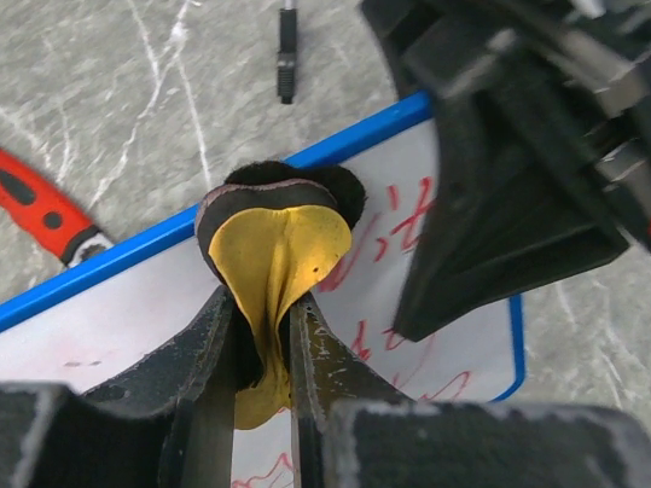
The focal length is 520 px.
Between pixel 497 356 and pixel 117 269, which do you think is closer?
pixel 117 269

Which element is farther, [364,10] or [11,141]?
[11,141]

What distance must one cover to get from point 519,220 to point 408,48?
0.065 m

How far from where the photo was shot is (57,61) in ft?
1.312

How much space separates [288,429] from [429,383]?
70 millimetres

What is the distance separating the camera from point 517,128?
0.117m

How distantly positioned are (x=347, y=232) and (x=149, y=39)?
35.9 centimetres

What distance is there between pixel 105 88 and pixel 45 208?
0.359 ft

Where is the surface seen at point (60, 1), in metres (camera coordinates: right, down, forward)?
(-0.222, -0.203, 0.417)

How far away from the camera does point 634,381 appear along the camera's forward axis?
342mm

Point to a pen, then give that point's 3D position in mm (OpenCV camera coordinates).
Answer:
(289,32), at (-27, -156, 380)

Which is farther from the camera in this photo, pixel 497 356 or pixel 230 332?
pixel 497 356

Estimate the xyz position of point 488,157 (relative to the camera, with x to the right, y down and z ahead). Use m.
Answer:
(0.039, -0.021, 0.129)

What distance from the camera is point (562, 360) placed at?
0.344 metres

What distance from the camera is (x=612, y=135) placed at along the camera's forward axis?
0.426 feet

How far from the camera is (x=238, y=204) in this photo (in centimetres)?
11.7

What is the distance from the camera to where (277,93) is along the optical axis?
0.397 m

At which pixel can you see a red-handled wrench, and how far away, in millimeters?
[6, 184], 351 millimeters

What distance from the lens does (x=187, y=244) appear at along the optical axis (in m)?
0.138
